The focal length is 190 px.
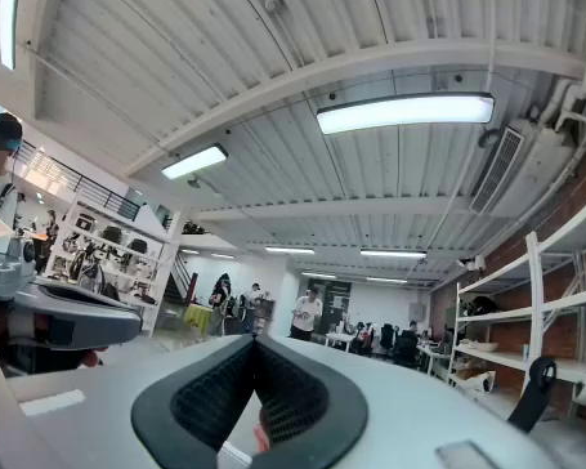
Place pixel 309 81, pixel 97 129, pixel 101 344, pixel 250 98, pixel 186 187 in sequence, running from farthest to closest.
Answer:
pixel 186 187, pixel 97 129, pixel 250 98, pixel 309 81, pixel 101 344

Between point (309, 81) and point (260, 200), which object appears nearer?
point (309, 81)

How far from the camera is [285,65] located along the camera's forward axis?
123.9cm

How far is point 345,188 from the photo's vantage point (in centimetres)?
269.4

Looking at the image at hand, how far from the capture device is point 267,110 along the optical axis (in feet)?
5.483

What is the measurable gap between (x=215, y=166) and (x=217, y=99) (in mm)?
1173

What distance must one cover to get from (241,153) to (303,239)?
2.998 metres

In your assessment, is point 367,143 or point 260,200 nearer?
point 367,143

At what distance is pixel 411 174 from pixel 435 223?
141.9 cm

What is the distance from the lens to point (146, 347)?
7.397 feet

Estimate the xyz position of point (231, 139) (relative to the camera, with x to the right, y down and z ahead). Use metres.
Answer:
(-0.694, -1.127, 2.079)

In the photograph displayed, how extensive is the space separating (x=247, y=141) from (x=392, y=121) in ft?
5.004

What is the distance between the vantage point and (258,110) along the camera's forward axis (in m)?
1.672

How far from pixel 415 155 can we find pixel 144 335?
487.6 centimetres

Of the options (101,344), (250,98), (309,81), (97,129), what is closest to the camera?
(101,344)

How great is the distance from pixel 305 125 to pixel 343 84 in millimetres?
556

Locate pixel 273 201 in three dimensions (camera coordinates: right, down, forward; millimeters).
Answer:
(-330, -580, 3380)

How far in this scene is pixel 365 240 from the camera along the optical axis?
4.270 meters

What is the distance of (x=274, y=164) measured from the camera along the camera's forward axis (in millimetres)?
2419

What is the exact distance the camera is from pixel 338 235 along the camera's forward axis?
430.7 centimetres

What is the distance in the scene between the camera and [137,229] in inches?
110.56

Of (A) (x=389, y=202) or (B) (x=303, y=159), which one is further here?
(A) (x=389, y=202)

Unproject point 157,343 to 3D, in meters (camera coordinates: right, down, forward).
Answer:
(-2.302, 1.940, 2.591)
